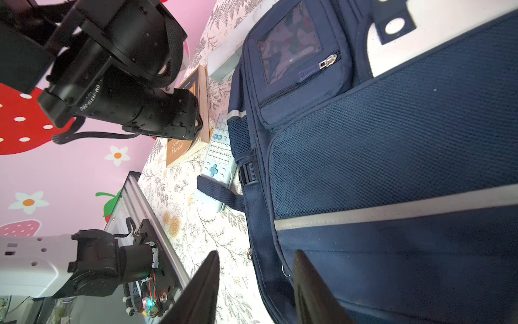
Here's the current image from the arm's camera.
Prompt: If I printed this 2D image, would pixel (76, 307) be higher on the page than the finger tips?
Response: No

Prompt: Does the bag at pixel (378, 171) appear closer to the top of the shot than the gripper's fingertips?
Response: Yes

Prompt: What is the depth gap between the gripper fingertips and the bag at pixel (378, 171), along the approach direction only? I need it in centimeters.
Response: 5.6 centimeters

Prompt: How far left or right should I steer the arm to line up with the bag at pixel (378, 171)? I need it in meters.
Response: Right 0.095 meters

